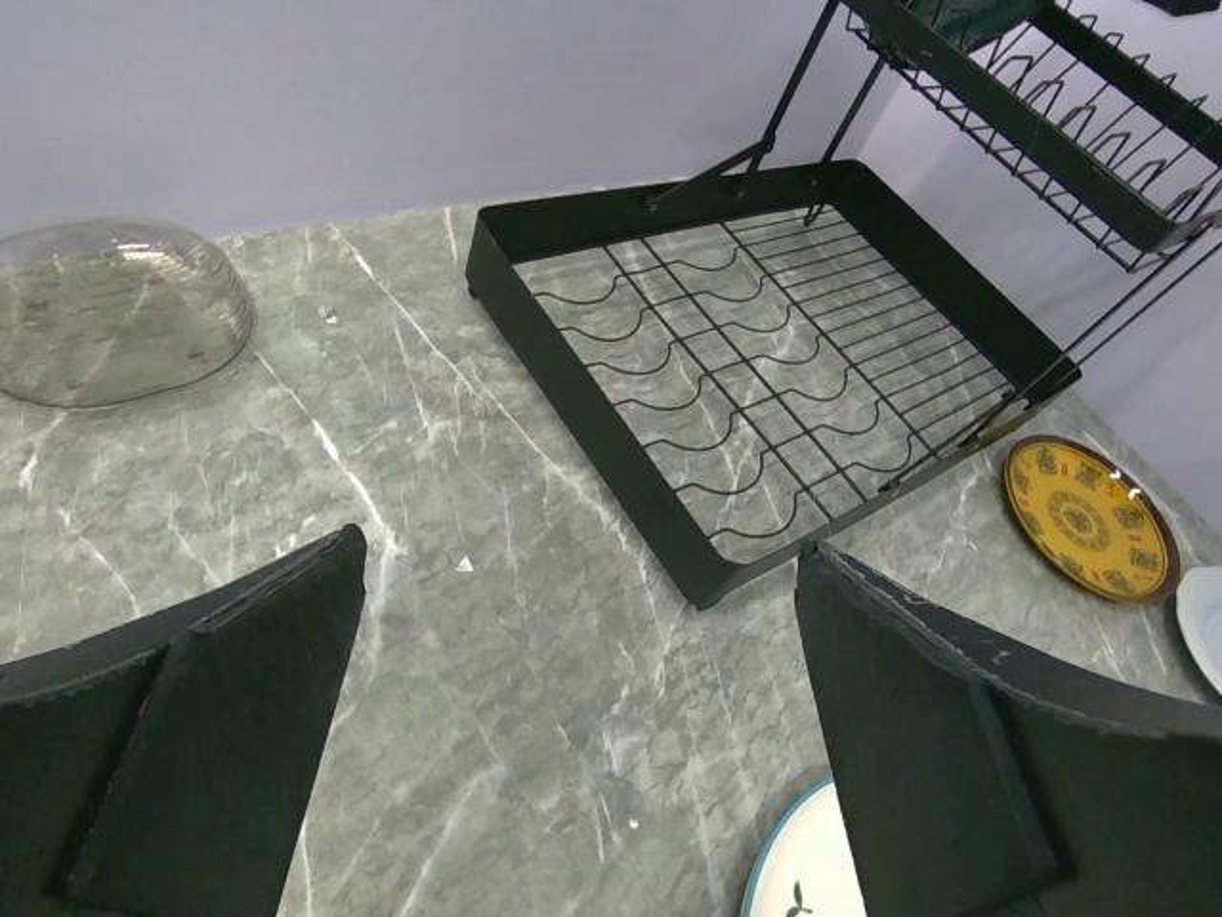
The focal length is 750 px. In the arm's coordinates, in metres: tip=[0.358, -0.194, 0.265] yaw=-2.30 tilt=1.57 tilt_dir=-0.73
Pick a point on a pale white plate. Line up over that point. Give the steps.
Pale white plate: at (804, 874)
Spot straight below the gripper: (440, 837)
Offset right in the picture: about 0.175 m
Offset up in the picture: about -0.006 m
Picture right, in the arm's axes = (cos(yaw), sin(yaw)) = (cos(-2.30), sin(-2.30)) = (-0.666, -0.746)
Picture up, in the arm's axes = (-sin(yaw), cos(yaw)) = (0.746, -0.666)
Move = offset right * picture right + offset up * picture up = 0.175 * (-0.666, -0.746) + (-0.006) * (0.746, -0.666) = (-0.121, -0.127) m
Goal = tip + move = (0.358, -0.194) + (-0.121, -0.127) = (0.237, -0.321) m
Distance to move = sqrt((-0.121)^2 + (-0.127)^2) = 0.175 m
Lined up to begin with (within 0.02 m)? 0.175 >= 0.02, so no
